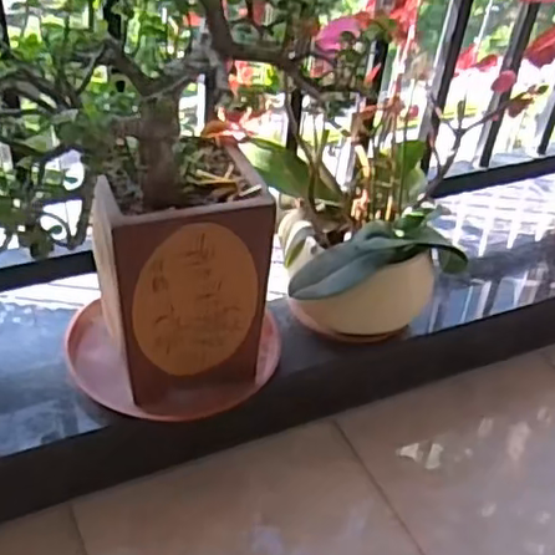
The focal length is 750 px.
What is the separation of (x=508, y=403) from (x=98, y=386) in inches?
25.40

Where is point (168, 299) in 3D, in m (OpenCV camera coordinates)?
(-0.121, 0.027, 0.829)

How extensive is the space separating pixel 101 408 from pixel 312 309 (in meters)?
0.304

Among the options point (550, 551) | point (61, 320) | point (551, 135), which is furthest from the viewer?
point (551, 135)

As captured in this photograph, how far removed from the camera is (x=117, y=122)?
0.744 metres

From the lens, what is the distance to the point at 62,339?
39.19 inches

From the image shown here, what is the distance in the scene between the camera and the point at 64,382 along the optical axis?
95.2 cm

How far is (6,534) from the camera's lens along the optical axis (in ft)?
3.040

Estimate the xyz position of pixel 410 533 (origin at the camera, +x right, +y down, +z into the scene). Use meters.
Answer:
(0.180, 0.348, 0.976)

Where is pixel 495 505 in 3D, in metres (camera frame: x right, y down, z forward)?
(0.303, 0.318, 1.005)

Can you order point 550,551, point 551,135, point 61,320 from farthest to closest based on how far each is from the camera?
point 551,135, point 61,320, point 550,551

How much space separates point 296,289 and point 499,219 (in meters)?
0.790

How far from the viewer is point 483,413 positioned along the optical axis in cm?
115.6

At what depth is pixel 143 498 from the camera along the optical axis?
100.0 centimetres

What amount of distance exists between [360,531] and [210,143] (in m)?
0.538

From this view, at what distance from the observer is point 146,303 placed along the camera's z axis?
0.826m

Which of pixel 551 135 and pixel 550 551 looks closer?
pixel 550 551

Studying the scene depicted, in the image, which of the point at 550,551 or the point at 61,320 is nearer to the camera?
the point at 550,551

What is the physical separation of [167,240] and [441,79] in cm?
49.1

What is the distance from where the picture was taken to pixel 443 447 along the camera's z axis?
1084 millimetres

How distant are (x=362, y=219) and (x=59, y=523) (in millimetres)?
577

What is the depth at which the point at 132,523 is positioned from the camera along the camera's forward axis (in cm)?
96.2
